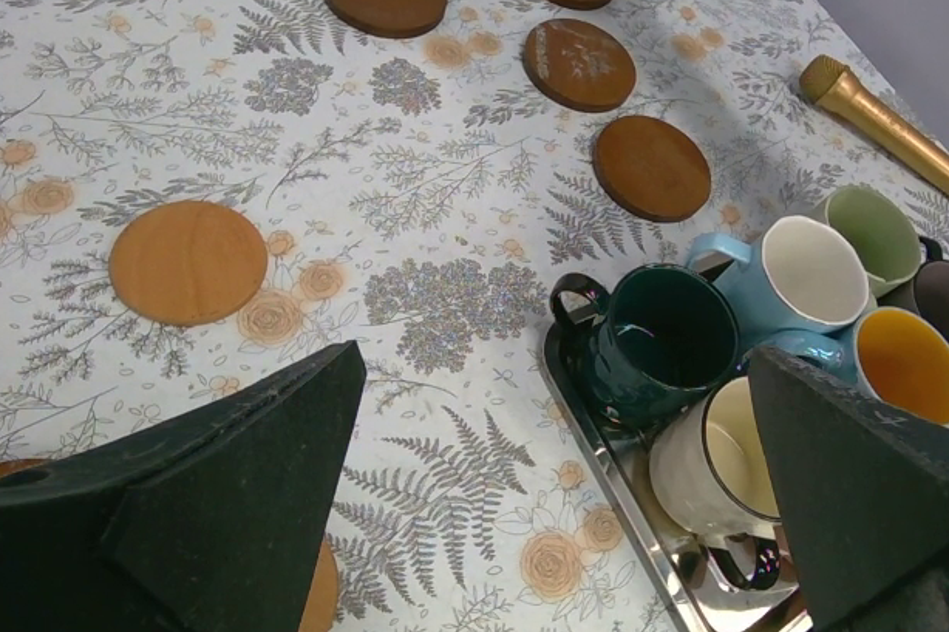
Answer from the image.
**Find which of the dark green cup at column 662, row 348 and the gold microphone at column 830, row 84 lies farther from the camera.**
the gold microphone

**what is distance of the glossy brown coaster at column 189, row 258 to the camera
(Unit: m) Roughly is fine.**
0.42m

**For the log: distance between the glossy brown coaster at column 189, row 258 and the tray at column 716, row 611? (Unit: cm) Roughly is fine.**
41cm

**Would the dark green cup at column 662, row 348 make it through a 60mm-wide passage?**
no

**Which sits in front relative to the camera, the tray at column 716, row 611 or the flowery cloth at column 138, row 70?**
the tray

